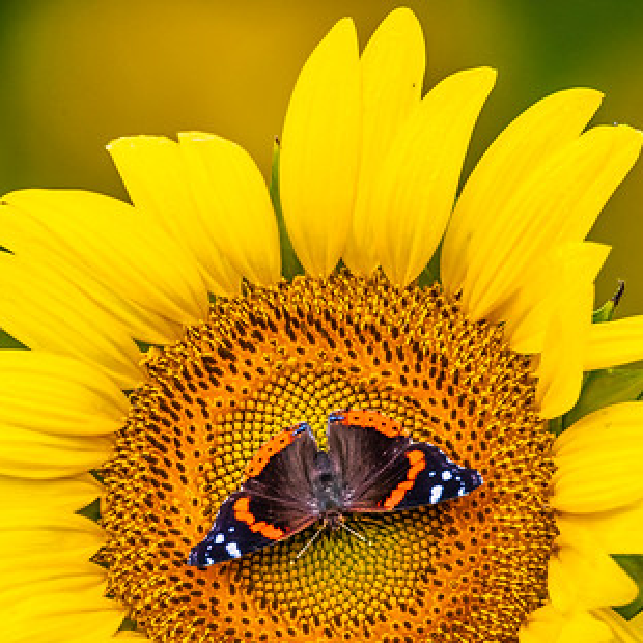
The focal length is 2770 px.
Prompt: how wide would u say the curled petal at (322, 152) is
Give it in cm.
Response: 1.6 cm.

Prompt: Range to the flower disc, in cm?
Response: 55.4 cm.

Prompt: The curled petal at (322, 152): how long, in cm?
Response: 5.2 cm.

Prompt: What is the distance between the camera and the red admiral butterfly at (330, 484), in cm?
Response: 54.2 cm.

